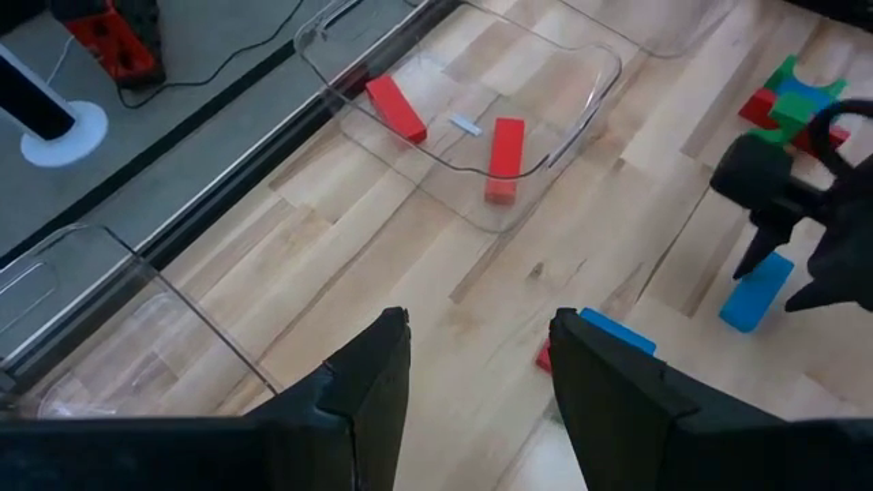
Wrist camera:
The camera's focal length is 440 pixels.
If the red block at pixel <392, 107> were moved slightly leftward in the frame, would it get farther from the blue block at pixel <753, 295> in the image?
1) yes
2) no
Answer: 1
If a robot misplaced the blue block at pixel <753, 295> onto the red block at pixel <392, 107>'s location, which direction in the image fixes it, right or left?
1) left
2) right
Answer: 2
